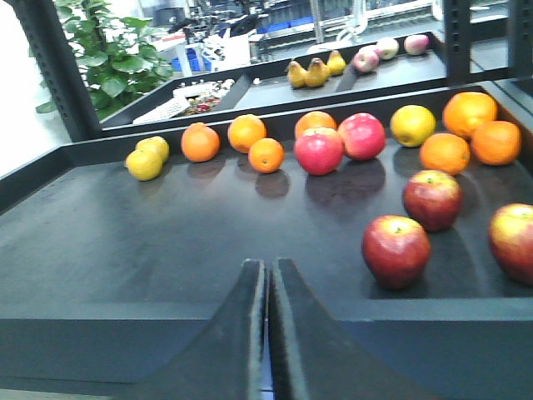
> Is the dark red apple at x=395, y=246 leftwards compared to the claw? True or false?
false
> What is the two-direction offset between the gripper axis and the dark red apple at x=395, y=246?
Go 14.4 cm right and 15.0 cm down.
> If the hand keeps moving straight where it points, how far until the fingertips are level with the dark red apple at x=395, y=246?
29.2 cm in the pointing direction.
